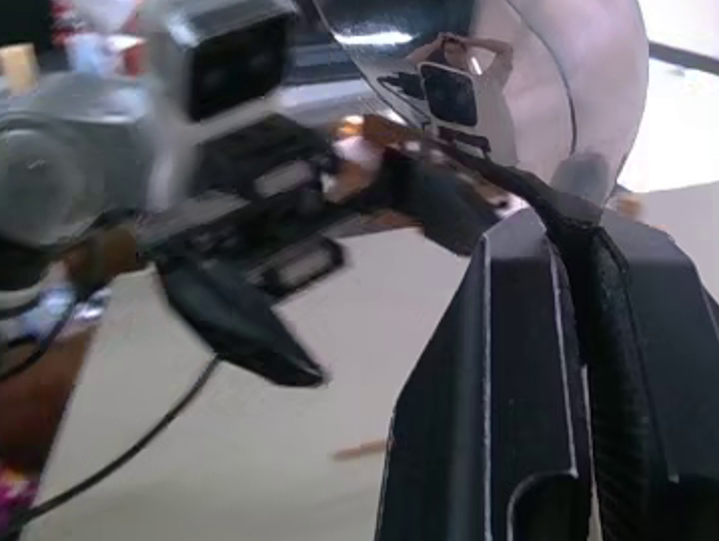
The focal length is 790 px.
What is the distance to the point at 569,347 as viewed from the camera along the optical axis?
68mm

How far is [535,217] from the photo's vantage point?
3.47 inches

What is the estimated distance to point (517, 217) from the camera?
0.291 ft

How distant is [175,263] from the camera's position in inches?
11.34

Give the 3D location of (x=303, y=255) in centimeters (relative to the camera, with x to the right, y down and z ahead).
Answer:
(-2.0, -0.6, 30.5)

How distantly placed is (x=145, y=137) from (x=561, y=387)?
28.7cm

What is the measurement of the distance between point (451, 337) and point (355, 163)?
0.229 meters

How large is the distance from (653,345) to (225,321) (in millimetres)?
216

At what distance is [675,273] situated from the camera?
0.074 metres

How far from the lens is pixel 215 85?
278 mm

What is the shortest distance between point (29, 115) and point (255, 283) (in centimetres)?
14.5

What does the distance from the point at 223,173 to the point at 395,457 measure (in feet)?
0.802

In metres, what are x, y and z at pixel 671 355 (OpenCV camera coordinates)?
(0.026, 0.007, 0.065)

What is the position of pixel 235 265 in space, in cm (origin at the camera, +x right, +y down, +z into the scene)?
(-4.3, -0.2, 29.0)

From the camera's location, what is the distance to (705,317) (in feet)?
0.226

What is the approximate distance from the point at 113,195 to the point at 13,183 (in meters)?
0.043

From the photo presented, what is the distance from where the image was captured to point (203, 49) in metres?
0.264

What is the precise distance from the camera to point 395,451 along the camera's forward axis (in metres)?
0.066
